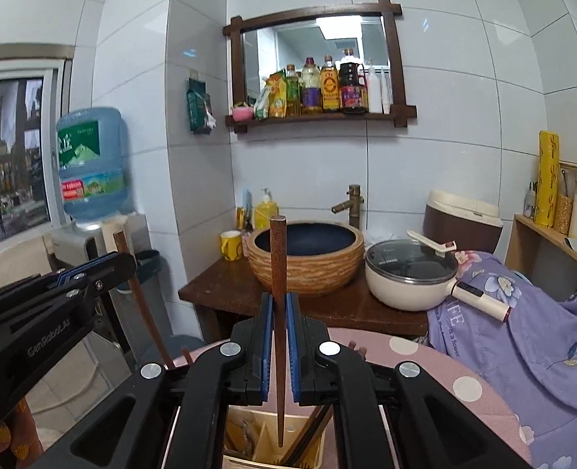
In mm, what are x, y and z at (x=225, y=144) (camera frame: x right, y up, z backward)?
(-272, 389, -1049)

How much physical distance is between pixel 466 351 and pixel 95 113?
4.196ft

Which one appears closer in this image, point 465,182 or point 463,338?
point 463,338

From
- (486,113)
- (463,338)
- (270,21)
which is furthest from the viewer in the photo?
(270,21)

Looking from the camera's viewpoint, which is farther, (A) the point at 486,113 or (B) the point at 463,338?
(A) the point at 486,113

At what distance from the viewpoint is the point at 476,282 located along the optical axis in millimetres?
546

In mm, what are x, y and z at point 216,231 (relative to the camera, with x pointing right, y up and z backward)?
(-296, 13, -1031)

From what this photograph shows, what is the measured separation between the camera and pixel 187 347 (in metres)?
0.88

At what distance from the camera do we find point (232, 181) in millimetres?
1137

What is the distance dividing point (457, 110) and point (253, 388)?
109.9cm

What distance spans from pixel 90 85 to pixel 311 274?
1226mm

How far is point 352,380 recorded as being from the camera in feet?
0.21

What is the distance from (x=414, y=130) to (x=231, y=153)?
782mm

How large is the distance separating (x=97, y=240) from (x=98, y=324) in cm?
42.4

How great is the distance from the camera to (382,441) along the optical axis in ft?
0.14

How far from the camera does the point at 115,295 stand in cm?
71.0

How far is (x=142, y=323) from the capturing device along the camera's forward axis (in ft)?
2.76

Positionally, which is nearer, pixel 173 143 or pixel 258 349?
pixel 258 349

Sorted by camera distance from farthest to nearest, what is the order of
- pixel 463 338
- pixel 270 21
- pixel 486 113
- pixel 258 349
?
1. pixel 270 21
2. pixel 486 113
3. pixel 463 338
4. pixel 258 349

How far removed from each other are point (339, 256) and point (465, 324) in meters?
0.41

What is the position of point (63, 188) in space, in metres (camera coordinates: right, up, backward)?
(-0.763, 0.157, -0.615)

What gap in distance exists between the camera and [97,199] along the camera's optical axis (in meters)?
0.67

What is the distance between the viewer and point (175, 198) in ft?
2.61
